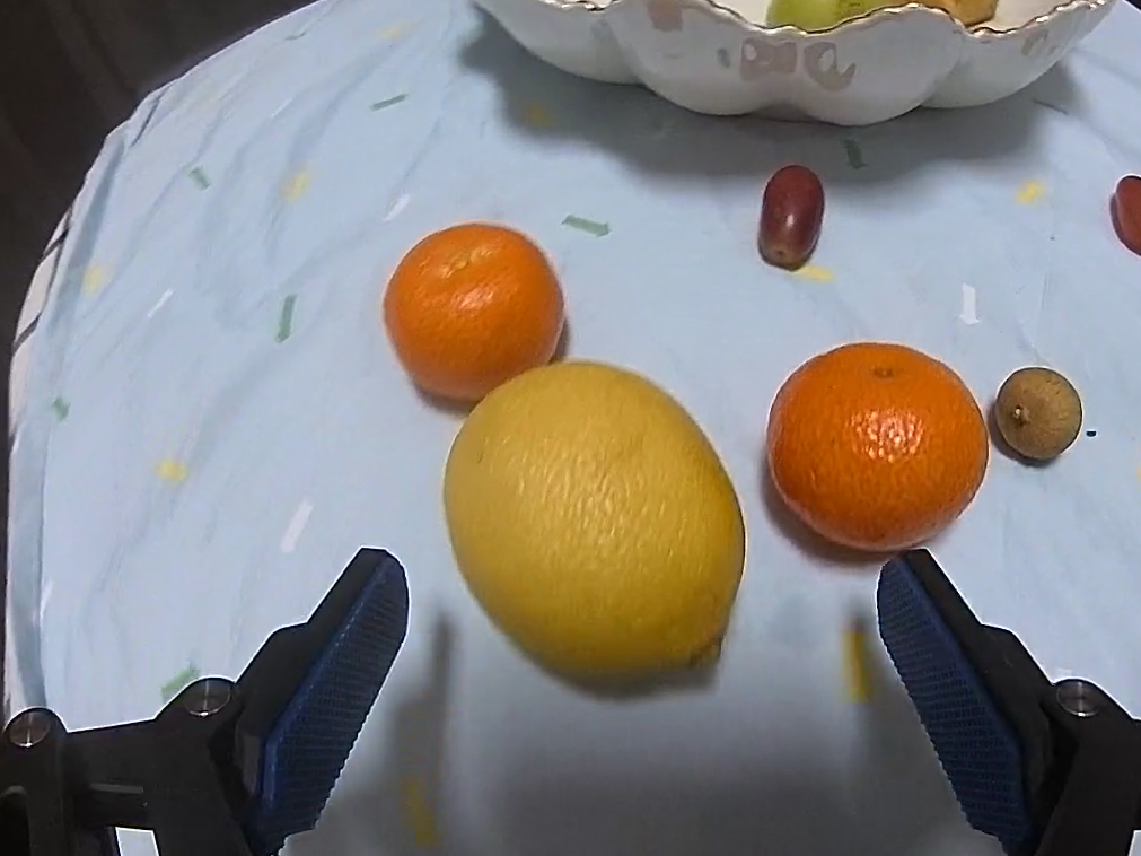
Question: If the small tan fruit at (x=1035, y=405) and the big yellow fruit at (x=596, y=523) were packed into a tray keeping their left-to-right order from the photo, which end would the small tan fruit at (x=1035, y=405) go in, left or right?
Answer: Right.

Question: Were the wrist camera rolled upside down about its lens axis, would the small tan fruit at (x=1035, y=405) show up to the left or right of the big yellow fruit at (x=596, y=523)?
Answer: Left.

